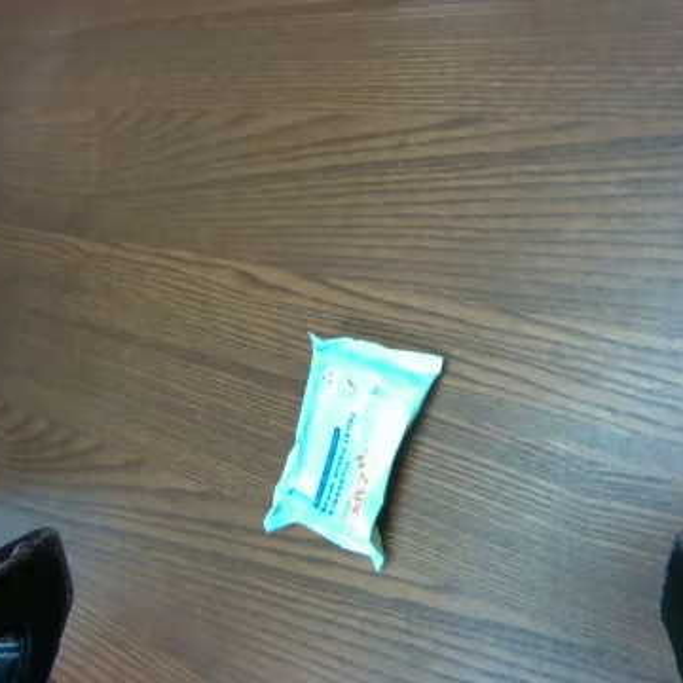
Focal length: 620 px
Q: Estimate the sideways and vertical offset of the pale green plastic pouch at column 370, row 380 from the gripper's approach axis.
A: Shift 0.3 centimetres to the right and 10.4 centimetres down.
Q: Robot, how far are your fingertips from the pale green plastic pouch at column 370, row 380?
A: The gap is 27.3 centimetres.
